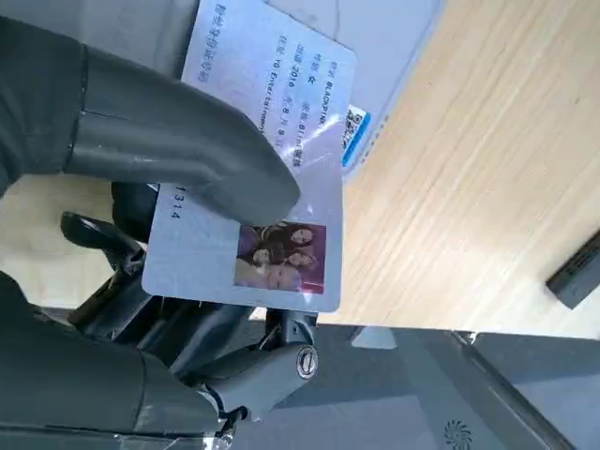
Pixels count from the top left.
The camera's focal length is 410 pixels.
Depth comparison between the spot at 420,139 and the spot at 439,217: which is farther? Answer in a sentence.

The more distant is the spot at 439,217.

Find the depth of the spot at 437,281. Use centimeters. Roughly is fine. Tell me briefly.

Close to 29cm.

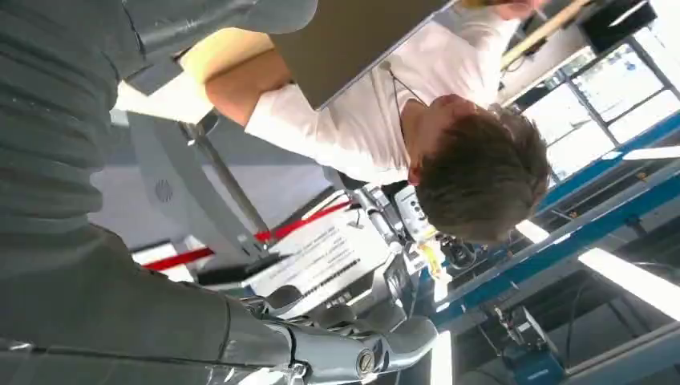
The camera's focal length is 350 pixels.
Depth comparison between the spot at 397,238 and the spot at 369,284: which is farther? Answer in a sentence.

The more distant is the spot at 369,284.

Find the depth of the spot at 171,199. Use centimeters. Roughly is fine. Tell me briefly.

Close to 150cm.

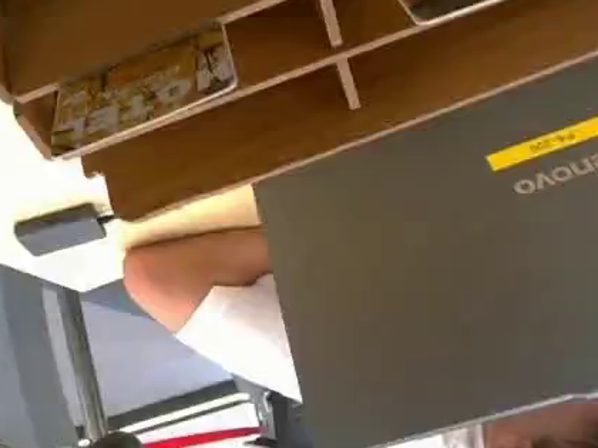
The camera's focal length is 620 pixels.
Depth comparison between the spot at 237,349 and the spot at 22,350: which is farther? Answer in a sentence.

The more distant is the spot at 22,350.

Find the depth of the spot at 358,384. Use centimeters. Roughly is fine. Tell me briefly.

Close to 34cm.

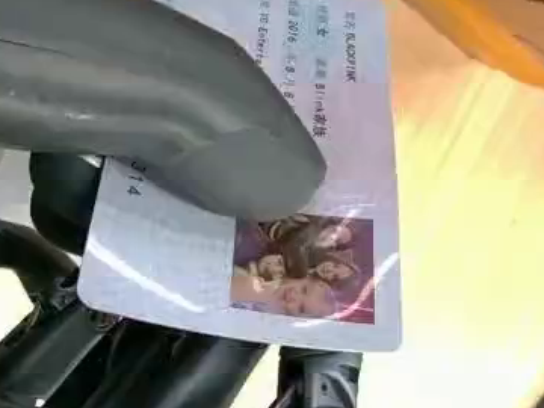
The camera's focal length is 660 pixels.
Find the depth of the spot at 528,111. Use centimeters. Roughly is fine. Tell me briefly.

Close to 33cm.

